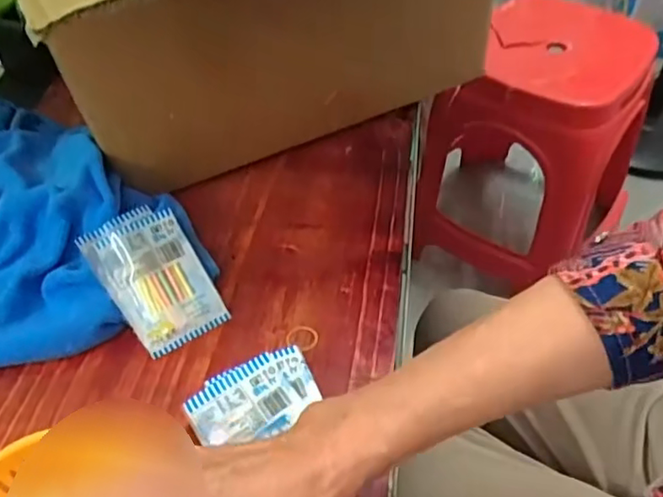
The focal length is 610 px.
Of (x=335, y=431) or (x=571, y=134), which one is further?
(x=571, y=134)

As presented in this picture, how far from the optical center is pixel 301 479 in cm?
27.4

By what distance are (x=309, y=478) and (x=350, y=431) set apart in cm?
2.8

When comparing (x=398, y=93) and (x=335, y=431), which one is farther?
(x=398, y=93)

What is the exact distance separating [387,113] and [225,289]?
248 mm

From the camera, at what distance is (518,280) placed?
42.83 inches

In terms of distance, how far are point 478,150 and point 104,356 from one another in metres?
1.096

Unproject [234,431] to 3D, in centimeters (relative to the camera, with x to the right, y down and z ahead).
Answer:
(-6.4, 12.1, 40.2)

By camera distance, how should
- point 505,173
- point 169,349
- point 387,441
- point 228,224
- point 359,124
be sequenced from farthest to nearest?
point 505,173
point 359,124
point 228,224
point 169,349
point 387,441

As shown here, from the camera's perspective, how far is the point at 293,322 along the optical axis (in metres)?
0.478

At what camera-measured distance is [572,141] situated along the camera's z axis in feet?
3.069

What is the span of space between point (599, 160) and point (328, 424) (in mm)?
805

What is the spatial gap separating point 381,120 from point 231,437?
353mm

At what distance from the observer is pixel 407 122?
0.620m

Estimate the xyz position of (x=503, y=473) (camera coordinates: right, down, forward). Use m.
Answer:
(0.134, 0.176, 0.472)

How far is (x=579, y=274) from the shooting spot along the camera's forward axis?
301 millimetres

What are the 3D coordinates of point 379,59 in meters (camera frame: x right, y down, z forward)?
(0.041, -0.163, 0.522)

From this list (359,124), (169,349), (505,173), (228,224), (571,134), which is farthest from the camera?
(505,173)

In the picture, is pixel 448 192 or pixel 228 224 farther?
pixel 448 192

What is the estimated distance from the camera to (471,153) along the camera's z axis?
1.405m

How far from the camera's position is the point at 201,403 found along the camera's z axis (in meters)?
0.412

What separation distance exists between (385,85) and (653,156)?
1.017m

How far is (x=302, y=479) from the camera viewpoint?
10.80 inches
